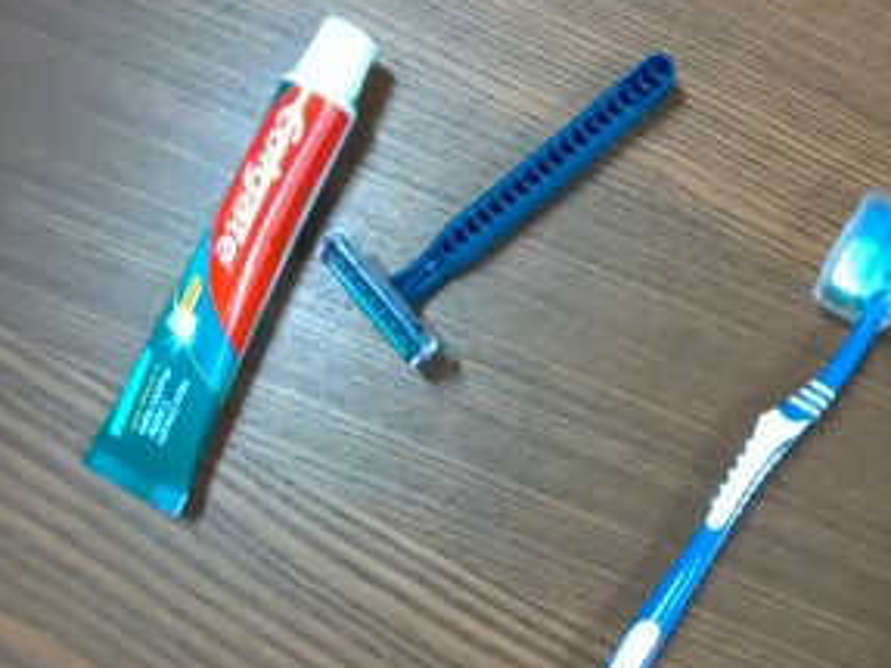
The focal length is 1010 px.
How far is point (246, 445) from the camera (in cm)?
28.9
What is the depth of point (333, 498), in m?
0.29
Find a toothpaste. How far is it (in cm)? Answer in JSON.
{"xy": [147, 448], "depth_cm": 28.1}
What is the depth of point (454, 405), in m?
0.29
